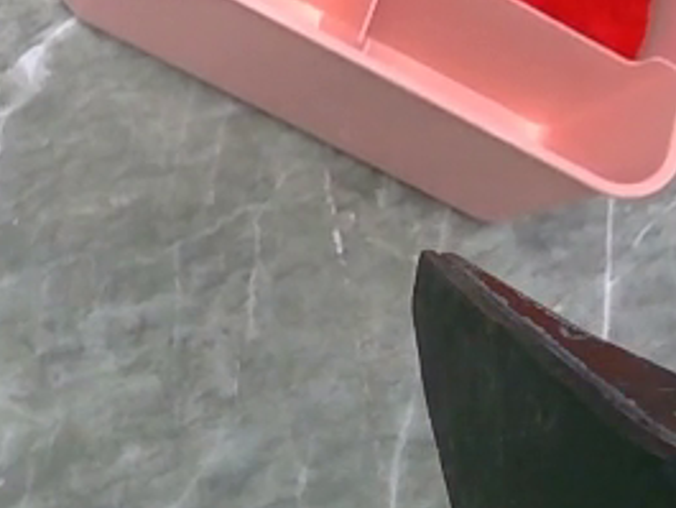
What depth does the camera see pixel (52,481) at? 13.3 in
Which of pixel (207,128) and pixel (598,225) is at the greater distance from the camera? pixel (598,225)
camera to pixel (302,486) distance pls 14.7 in
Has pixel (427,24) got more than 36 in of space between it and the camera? no
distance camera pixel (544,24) 14.9 in
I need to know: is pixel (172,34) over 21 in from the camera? no
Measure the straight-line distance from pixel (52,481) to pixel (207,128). 5.6 in
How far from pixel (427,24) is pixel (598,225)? 4.7 in
